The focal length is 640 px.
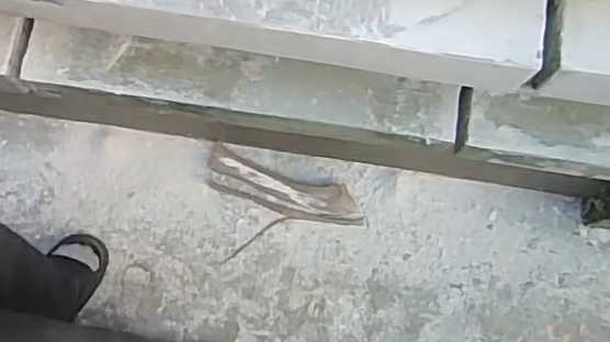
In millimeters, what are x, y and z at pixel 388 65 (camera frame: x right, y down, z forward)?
(83, -105, 628)

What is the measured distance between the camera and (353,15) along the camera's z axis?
0.600 m

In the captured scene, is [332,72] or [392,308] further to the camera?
[392,308]

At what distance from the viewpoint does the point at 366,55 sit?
2.022 ft

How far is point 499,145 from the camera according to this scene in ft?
2.851

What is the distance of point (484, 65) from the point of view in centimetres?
60.3

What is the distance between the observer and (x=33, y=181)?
135.7 cm

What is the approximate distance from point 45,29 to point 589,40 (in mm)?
686

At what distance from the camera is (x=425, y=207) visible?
135.6cm

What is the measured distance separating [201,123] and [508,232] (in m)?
0.696

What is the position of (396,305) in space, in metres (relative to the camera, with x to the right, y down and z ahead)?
(0.190, 0.279, 1.318)

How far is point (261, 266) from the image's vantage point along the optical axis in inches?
52.42

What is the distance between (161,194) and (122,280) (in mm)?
196

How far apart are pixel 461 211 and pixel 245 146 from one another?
48.4 centimetres

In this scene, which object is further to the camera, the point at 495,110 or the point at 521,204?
the point at 521,204

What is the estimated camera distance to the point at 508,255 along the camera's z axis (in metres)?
1.341

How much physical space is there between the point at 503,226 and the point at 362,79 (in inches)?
24.82

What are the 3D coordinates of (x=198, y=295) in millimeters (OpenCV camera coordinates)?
(-224, 260, 1328)

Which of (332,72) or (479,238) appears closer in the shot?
(332,72)

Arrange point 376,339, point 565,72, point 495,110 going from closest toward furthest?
point 565,72
point 495,110
point 376,339

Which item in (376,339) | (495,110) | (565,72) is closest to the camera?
(565,72)

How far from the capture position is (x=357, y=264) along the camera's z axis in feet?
4.384

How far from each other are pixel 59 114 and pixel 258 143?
16.97 inches
